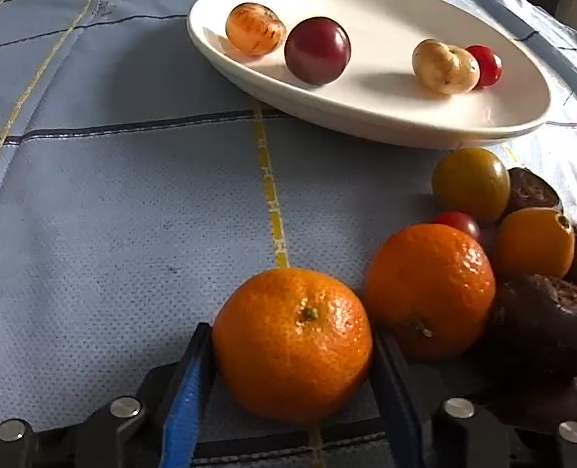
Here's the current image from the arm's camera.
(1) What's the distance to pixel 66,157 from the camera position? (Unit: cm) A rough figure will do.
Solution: roughly 18 cm
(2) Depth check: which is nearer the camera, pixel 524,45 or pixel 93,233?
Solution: pixel 93,233
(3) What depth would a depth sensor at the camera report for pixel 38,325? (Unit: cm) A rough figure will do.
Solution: roughly 13 cm
